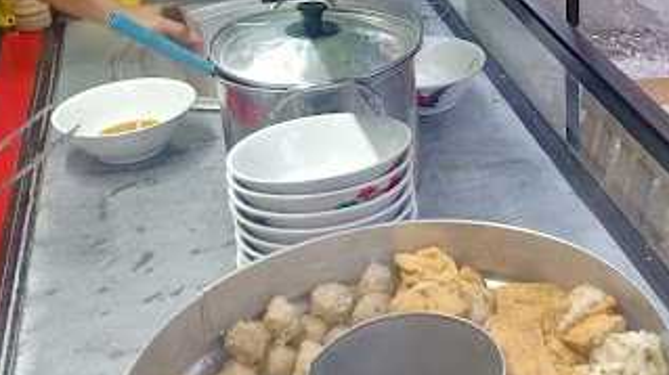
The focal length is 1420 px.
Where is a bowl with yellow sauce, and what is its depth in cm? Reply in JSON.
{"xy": [124, 118], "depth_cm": 163.5}
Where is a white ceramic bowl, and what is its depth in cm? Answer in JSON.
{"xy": [319, 153], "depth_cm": 128.2}
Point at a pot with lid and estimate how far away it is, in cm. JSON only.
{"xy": [315, 65], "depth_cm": 135.2}
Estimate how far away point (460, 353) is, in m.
1.06
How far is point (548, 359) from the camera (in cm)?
105.2
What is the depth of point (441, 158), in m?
1.56
